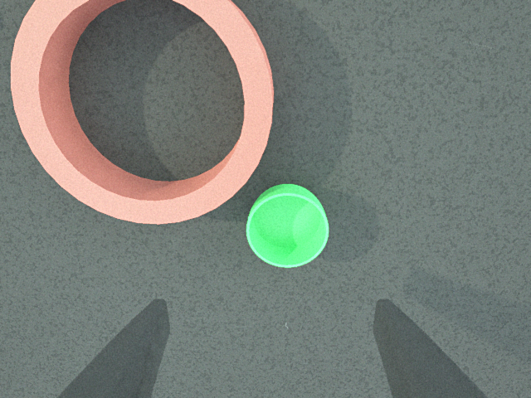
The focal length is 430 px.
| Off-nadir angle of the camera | 21 deg |
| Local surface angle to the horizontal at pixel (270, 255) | 87 deg |
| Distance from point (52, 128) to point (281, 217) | 10 centimeters |
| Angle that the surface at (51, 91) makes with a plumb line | 0 deg |
